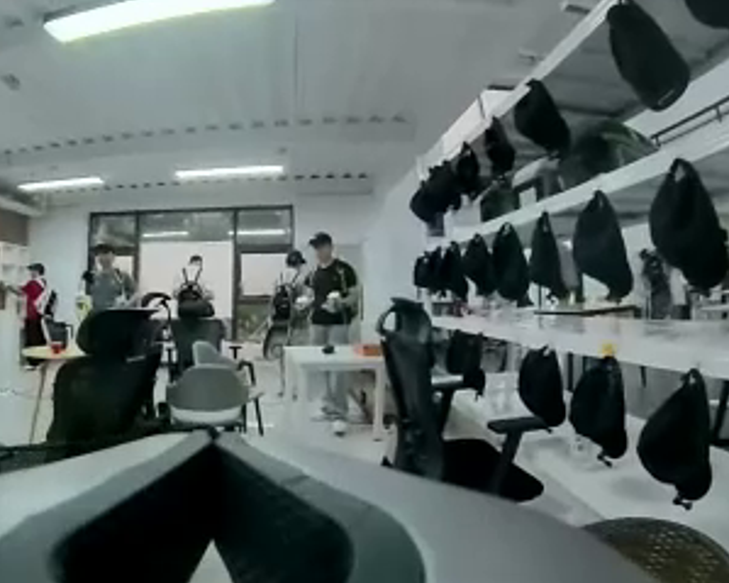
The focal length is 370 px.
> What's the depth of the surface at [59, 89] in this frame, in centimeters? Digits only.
199.4
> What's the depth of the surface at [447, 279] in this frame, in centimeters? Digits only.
192.2
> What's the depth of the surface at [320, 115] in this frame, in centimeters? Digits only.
341.7
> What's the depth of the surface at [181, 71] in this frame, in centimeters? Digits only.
226.6
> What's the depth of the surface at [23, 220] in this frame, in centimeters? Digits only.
394.2
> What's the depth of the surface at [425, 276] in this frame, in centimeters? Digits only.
215.1
